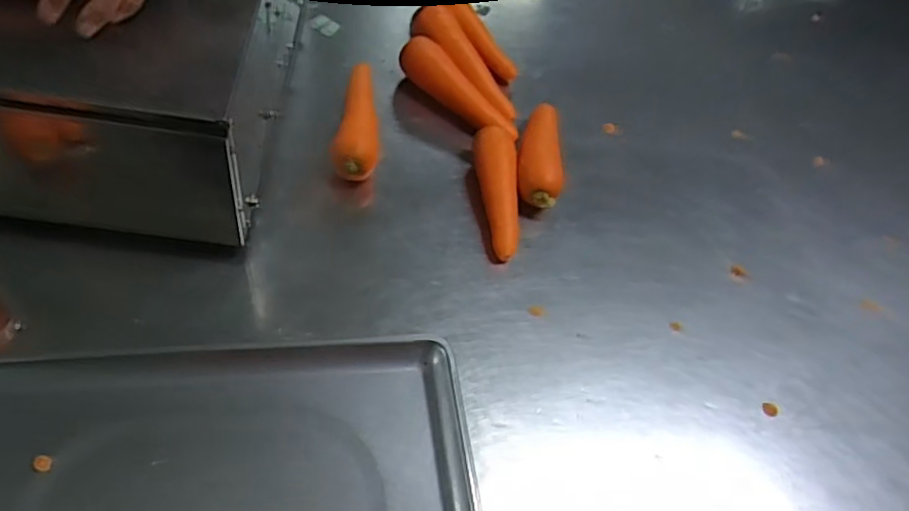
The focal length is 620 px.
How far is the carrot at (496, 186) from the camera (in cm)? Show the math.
Edge pixels: (492, 125), (500, 263)
Real span ≈ 14.3 cm
Span in the image = sqrt((500 - 492)^2 + (263 - 125)^2) = 138 px
Distance from the camera = focal length * real span / span in the image = 620 * 14.3 / 138 = 64.2 cm
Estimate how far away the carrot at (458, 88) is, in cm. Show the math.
Edge pixels: (412, 37), (515, 139)
Real span ≈ 16.3 cm
Span in the image = sqrt((515 - 412)^2 + (139 - 37)^2) = 145 px
Distance from the camera = focal length * real span / span in the image = 620 * 16.3 / 145 = 69.7 cm
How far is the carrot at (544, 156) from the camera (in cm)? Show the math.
Edge pixels: (542, 103), (542, 210)
Real span ≈ 11.5 cm
Span in the image = 210 - 103 = 107 px
Distance from the camera = focal length * real span / span in the image = 620 * 11.5 / 107 = 66.6 cm
